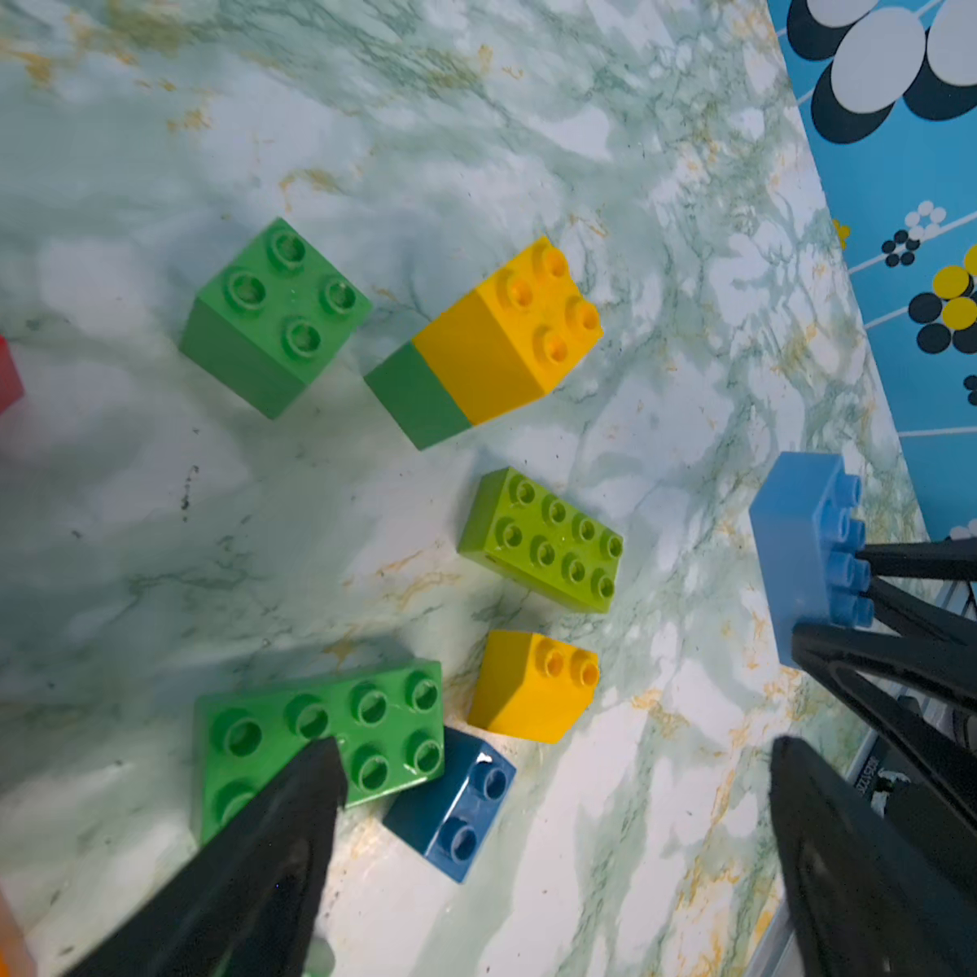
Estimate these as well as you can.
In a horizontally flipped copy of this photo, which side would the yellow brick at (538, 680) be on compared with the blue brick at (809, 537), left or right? Right
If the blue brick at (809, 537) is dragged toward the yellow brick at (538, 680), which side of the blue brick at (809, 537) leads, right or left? Left
